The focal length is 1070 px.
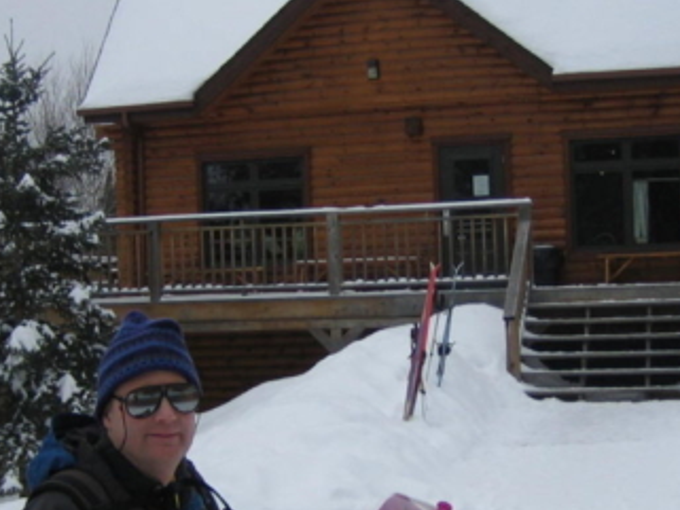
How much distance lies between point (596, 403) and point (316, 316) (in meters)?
3.87

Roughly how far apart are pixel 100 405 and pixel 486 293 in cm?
1079

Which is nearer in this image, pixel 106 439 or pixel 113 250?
pixel 106 439

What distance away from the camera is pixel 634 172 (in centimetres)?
1477

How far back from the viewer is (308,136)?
15.7m

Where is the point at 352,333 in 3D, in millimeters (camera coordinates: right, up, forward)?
(160, -965, 13167)

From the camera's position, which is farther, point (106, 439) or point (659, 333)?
point (659, 333)

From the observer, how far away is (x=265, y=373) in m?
15.4

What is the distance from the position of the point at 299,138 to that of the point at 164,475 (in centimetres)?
1365

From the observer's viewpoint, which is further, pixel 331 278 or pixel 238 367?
pixel 238 367

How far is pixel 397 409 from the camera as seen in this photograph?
9.41 metres

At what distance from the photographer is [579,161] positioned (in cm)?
1496

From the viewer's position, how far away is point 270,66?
15829 mm

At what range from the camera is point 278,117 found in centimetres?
1583

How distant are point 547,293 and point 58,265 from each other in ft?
18.2

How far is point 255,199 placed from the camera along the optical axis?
16.0 metres

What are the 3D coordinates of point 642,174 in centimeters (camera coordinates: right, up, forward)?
(416, 110, 1476)

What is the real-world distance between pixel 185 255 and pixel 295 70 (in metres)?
3.19

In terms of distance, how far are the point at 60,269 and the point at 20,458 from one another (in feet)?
6.25

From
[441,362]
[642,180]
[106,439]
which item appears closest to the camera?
[106,439]

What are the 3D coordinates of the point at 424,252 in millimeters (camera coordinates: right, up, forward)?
(1153, 26, 14572)

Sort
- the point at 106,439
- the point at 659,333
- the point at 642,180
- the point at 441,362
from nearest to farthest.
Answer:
the point at 106,439 → the point at 441,362 → the point at 659,333 → the point at 642,180

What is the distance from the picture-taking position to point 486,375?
10857 mm
